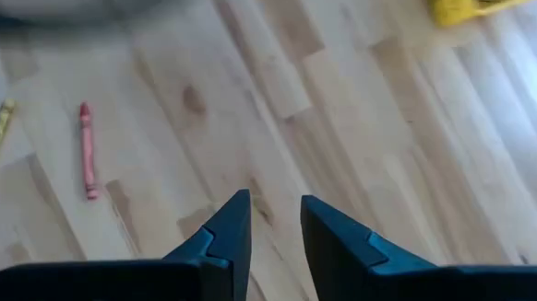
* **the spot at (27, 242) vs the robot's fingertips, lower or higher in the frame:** Lower.
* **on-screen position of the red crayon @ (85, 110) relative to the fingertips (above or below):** Above.
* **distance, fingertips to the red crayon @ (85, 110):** 258 mm.
